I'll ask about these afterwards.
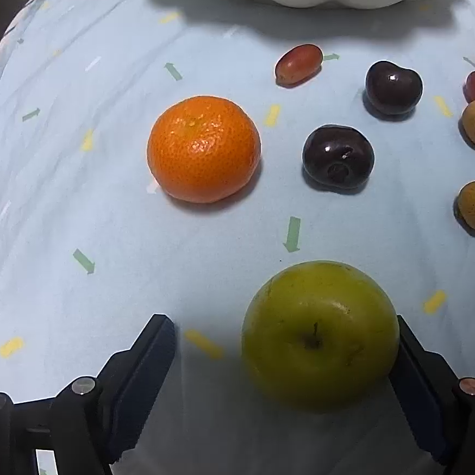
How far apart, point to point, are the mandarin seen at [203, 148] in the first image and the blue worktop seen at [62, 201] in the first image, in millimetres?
86 millimeters
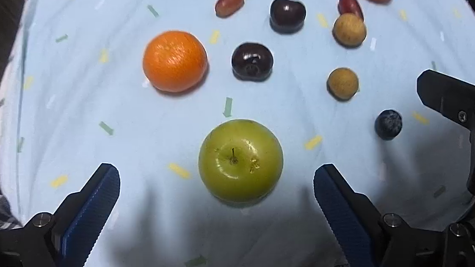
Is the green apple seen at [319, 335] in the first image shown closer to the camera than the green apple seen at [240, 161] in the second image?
yes
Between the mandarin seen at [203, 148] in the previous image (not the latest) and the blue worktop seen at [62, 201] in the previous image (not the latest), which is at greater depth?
the blue worktop
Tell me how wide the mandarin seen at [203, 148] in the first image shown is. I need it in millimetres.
46 millimeters
